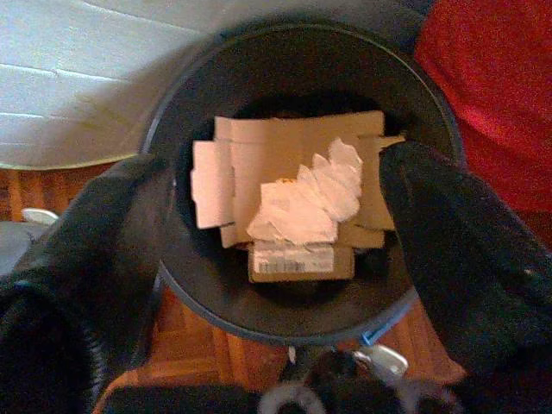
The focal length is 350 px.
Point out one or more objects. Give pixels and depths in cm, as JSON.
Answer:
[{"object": "crumpled paper", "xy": [302, 202], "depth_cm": 40.4}, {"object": "small labelled box", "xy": [298, 258], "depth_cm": 39.8}]

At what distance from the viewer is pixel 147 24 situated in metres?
0.280

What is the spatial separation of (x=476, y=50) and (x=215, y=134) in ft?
0.864

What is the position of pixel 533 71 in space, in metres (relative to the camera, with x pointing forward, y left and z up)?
(0.211, -0.161, 0.083)

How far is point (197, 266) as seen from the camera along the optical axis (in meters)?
0.366

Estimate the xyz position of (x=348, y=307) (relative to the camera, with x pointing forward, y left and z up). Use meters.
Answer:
(0.338, -0.074, -0.101)

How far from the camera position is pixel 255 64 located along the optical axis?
33.8 cm

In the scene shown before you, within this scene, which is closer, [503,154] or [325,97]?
[503,154]

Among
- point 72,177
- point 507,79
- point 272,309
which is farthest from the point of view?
point 72,177

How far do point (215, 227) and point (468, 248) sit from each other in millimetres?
371

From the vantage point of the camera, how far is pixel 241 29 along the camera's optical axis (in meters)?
0.309

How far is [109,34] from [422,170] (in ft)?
0.973

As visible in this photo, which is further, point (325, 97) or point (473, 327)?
point (325, 97)

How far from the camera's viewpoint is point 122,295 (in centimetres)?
6.5

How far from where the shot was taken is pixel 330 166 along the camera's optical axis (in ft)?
1.279

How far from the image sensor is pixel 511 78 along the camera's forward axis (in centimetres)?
22.5

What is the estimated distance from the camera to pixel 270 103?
40.1 centimetres

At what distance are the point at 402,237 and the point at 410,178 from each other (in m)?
0.017
